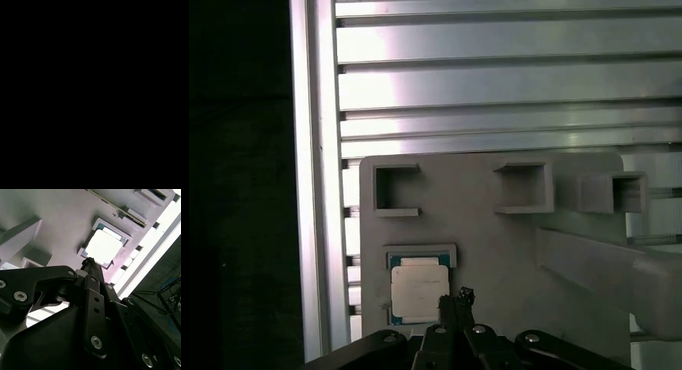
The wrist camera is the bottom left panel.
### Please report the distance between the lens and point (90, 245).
About 8.5 inches.

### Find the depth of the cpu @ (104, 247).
About 8.6 inches.

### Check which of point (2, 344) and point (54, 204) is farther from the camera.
Point (54, 204).

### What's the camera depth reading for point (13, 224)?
About 8.4 inches.

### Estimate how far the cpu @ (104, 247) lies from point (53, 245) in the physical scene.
About 3.1 inches.

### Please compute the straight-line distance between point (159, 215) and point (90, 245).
About 4.1 inches.

